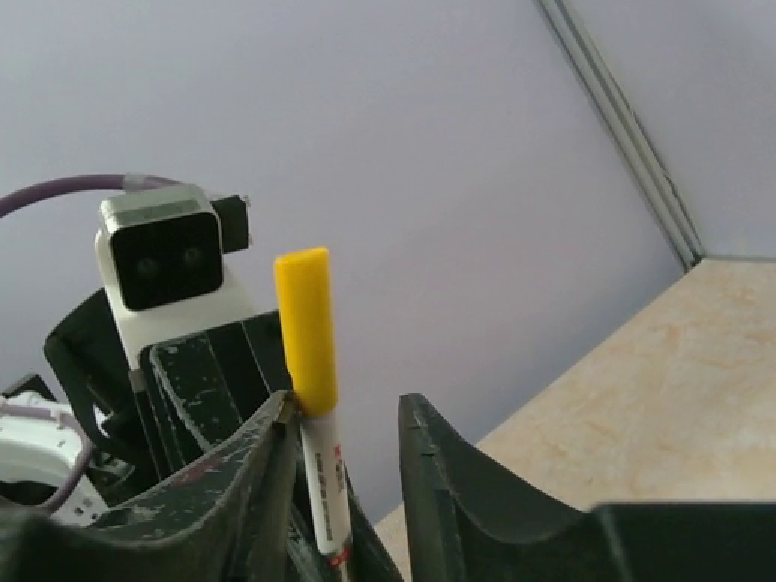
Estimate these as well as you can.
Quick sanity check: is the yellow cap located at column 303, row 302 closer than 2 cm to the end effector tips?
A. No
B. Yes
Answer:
A.
